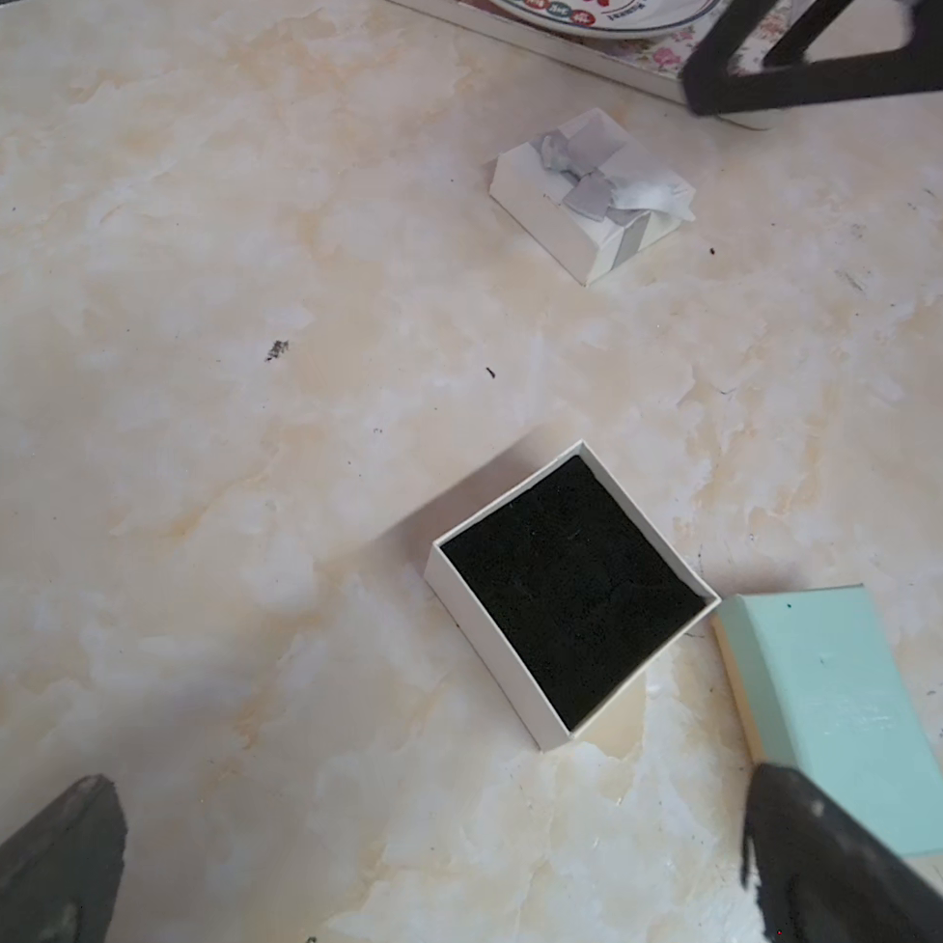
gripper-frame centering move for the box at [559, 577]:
Right: 4.6 cm, down: 5.5 cm
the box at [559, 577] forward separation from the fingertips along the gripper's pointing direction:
12.2 cm
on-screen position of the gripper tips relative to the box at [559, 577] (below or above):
Below
